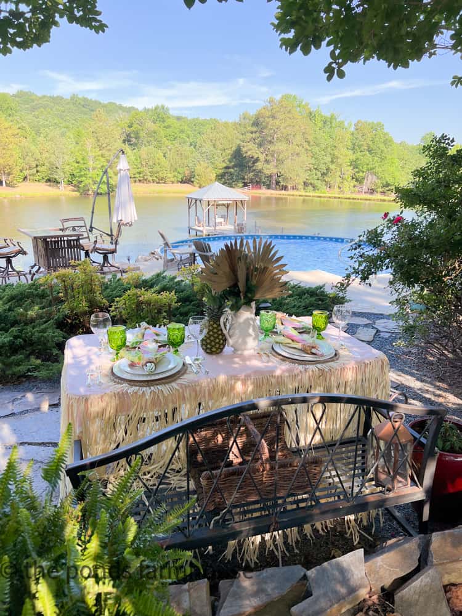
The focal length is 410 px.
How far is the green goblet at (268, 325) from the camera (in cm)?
218.0
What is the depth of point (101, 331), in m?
1.978
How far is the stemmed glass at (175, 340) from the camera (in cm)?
191.8
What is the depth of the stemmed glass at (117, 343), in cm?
186.0
